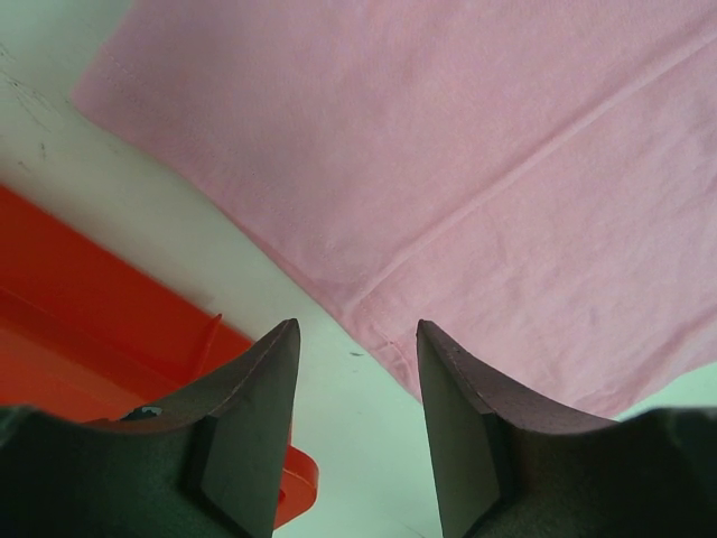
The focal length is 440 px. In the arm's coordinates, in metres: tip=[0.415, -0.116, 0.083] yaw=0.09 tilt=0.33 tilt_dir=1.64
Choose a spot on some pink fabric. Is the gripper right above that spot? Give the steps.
Pink fabric: at (491, 168)
Where the gripper would land: (349, 246)
Offset right in the picture ~ 0.060 m
Offset up in the picture ~ 0.039 m
Picture right, in the arm's axes = (cos(yaw), sin(yaw)) = (cos(0.09), sin(0.09)) = (0.996, 0.090)
Picture up, in the arm's axes = (-sin(yaw), cos(yaw)) = (-0.090, 0.996)
Move = offset right * picture right + offset up * picture up = 0.060 * (0.996, 0.090) + 0.039 * (-0.090, 0.996) = (0.056, 0.044) m
New position = tip + move = (0.415, -0.116) + (0.056, 0.044) = (0.471, -0.072) m
Distance to move = sqrt(0.056**2 + 0.044**2) = 0.071 m
Lined up (within 0.02 m)? 0.071 >= 0.02, so no
